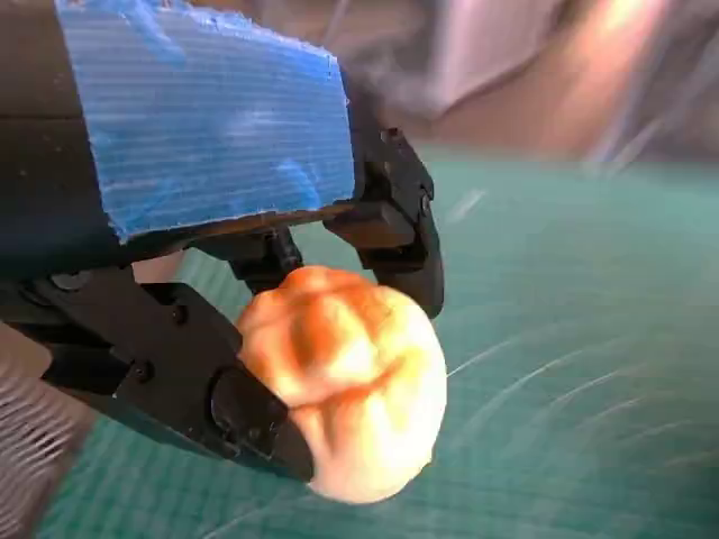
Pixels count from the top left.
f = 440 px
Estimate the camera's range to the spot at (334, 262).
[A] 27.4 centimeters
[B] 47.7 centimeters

A

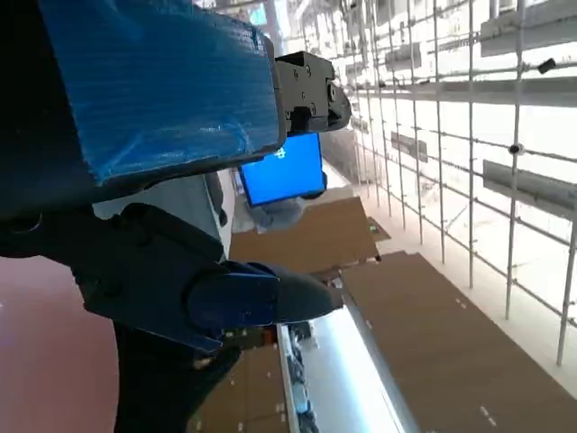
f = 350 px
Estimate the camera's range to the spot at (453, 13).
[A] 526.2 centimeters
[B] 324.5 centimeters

B

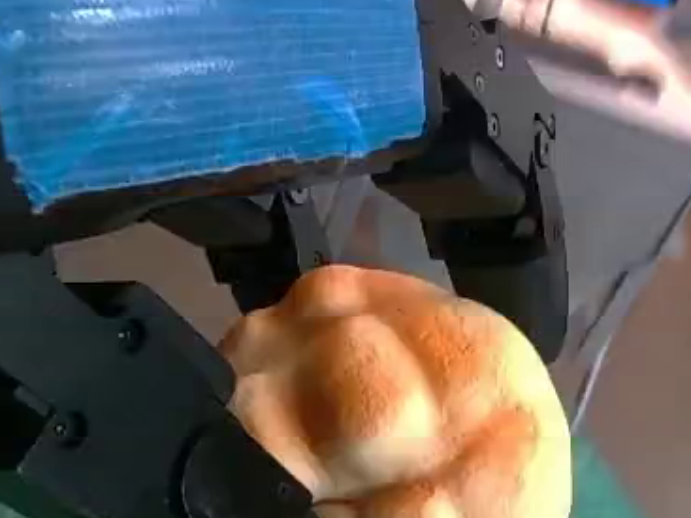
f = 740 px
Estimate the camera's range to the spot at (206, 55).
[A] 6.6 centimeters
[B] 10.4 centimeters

A

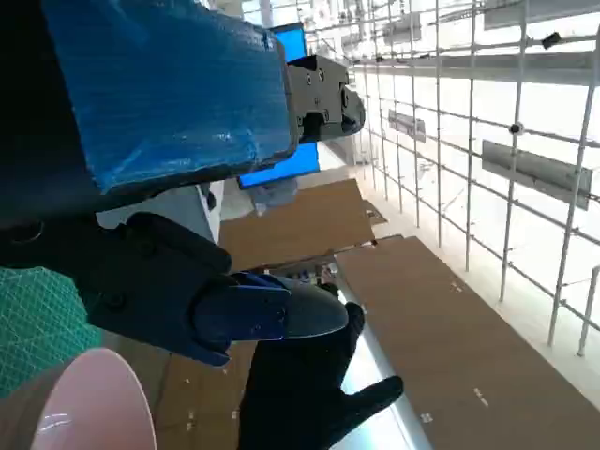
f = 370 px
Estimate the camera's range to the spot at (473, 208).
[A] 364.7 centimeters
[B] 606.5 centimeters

A

